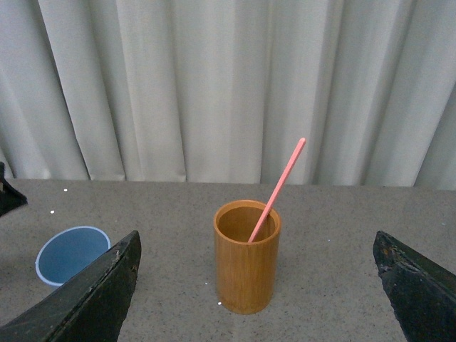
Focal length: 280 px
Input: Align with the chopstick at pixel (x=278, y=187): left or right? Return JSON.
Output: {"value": "right"}
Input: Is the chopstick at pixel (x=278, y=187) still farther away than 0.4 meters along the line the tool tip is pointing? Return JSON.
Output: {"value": false}
